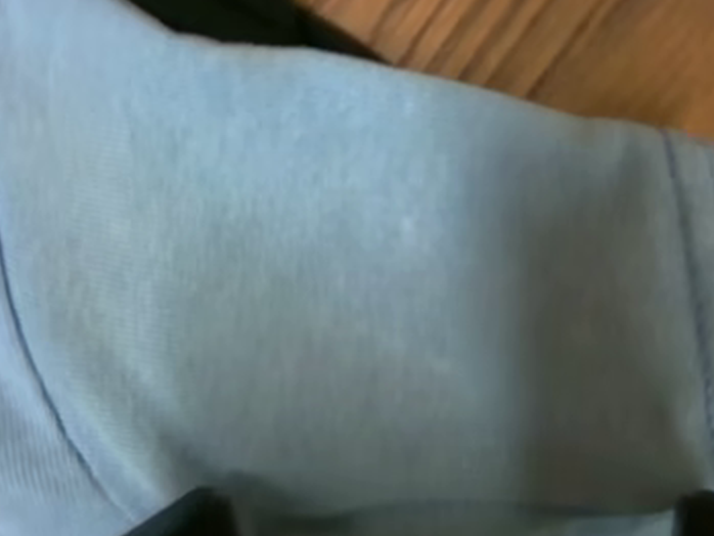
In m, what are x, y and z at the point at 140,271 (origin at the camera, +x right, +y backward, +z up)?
(-0.032, -0.104, -0.001)

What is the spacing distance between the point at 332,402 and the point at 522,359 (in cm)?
3.0

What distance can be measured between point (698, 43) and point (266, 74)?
0.076m

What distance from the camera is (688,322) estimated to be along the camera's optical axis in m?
0.095

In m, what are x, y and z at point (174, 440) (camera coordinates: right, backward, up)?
(-0.027, -0.104, -0.026)

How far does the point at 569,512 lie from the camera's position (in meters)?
0.101

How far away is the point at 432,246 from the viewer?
0.328ft

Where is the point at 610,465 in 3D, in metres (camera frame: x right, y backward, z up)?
(0.040, -0.099, -0.031)

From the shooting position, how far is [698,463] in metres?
0.095

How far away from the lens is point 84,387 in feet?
0.344

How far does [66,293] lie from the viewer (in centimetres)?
10.5

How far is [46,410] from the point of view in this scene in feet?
0.349

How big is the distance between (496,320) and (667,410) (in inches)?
1.17

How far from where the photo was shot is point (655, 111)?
0.114 metres

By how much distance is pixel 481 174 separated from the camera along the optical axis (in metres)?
0.100

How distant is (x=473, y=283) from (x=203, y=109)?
48mm

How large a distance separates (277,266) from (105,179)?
0.092 ft

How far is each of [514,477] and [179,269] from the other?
61 mm
